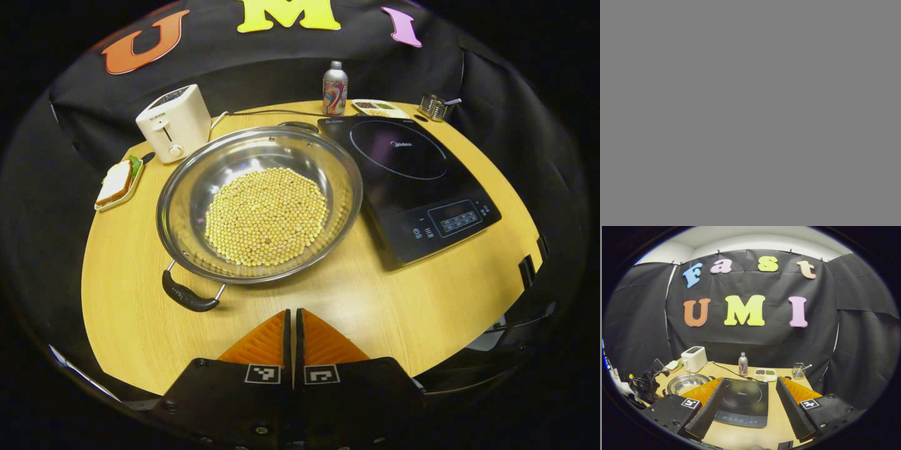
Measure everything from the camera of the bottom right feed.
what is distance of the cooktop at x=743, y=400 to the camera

37.6 cm.

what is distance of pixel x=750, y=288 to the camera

81.0 cm.

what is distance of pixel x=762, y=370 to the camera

72.0 cm.

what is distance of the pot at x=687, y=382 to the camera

44.9 cm.

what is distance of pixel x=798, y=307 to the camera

76.6 cm.

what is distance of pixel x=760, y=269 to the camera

77.4 cm.

